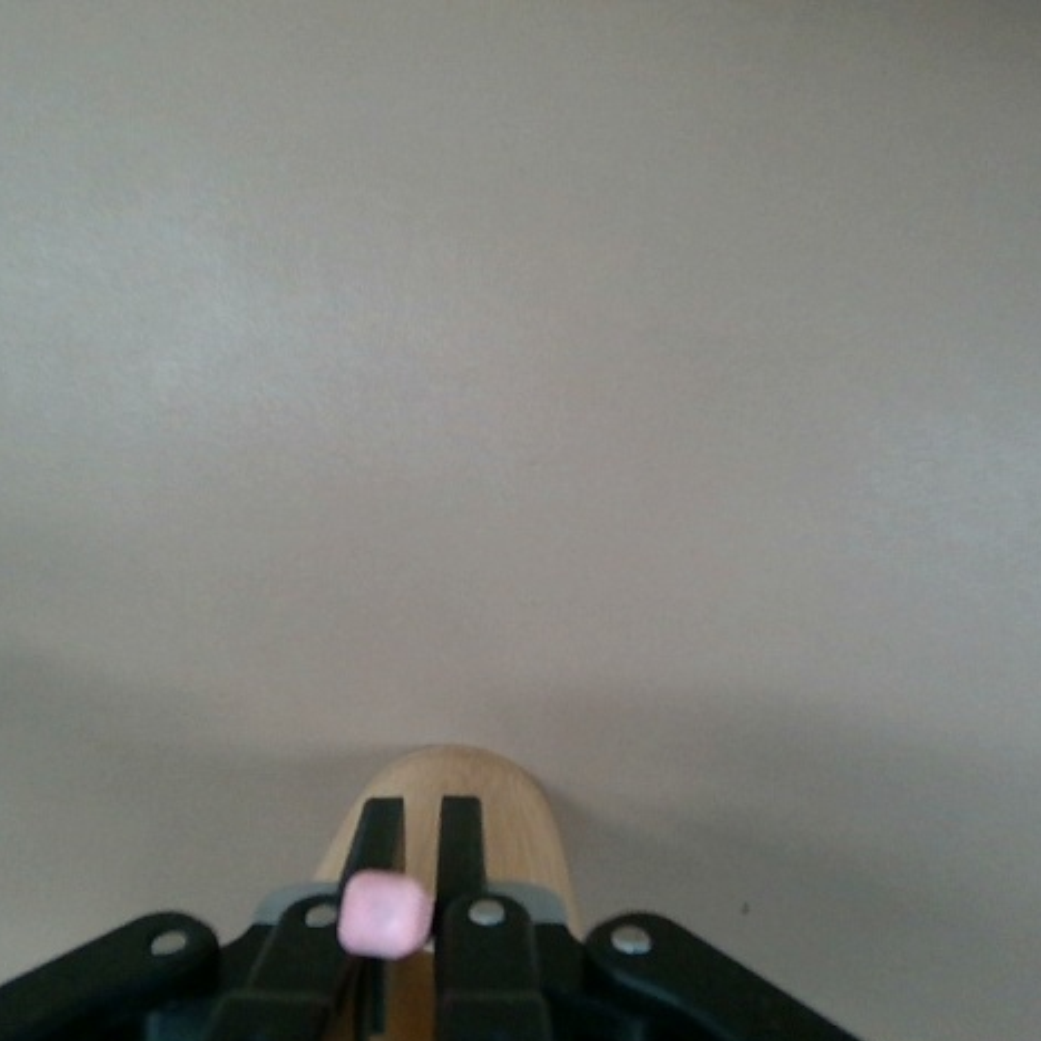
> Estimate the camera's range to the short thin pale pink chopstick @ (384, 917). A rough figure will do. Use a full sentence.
Seen from the camera, the short thin pale pink chopstick @ (384, 917) lies at a depth of 12 cm.
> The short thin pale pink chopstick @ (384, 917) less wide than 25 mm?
Yes
